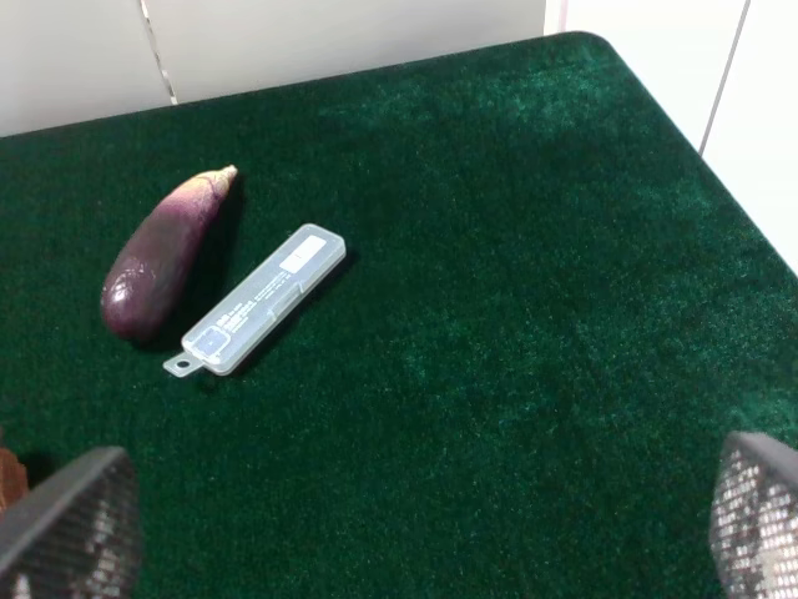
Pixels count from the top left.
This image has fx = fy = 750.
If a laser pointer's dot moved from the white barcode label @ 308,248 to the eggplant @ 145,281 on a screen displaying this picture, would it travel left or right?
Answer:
left
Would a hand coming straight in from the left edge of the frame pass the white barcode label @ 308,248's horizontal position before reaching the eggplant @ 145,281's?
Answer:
no
